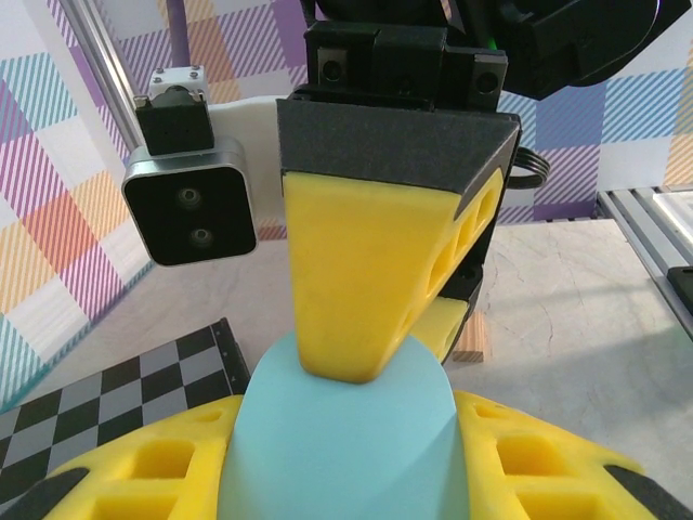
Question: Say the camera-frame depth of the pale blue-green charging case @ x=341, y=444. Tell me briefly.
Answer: It's 67 mm away.

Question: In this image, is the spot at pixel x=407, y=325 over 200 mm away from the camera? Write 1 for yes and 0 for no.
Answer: 0

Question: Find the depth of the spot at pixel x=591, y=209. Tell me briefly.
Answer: It's about 656 mm away.

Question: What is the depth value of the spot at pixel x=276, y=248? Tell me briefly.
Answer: It's roughly 697 mm from the lens.

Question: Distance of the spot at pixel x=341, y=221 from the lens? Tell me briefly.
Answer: I'd say 79 mm.

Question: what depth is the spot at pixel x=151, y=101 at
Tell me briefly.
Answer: Roughly 141 mm from the viewpoint.

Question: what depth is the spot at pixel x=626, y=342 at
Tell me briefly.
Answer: That's 394 mm.

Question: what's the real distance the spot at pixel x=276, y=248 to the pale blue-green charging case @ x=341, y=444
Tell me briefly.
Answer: Best guess: 640 mm.

